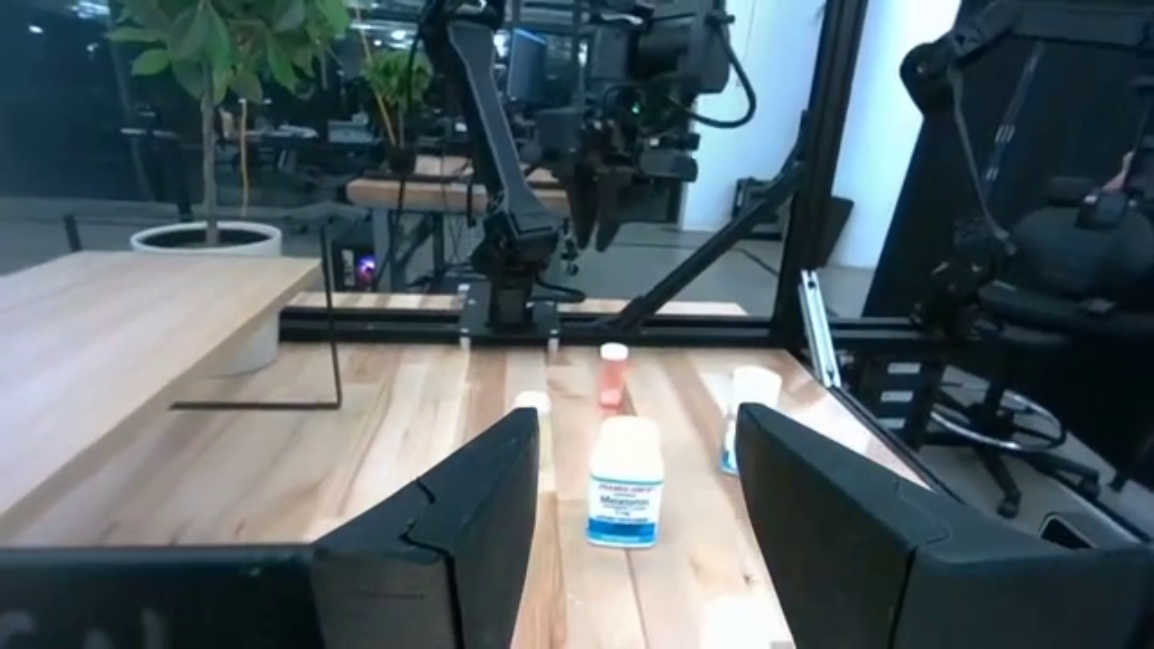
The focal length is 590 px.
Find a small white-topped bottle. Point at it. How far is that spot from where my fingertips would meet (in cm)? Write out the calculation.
Where the fingertips would meet: pixel (636, 433), depth ≈ 11.0 cm
Small white-topped bottle: pixel (626, 467), depth ≈ 38.1 cm
Ahead = object depth − fingertip depth = 38.1 − 11.0 = 27.1 cm
Right of the fingertips ≈ 1.9 cm
Down from the fingertips ≈ 7.0 cm
Total distance = √(ahead² + right² + down²) = √(27.1² + 1.9² + 7.0²) = 28.1 cm
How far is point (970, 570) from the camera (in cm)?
5.1
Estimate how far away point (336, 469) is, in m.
0.469
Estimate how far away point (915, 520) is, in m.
0.063
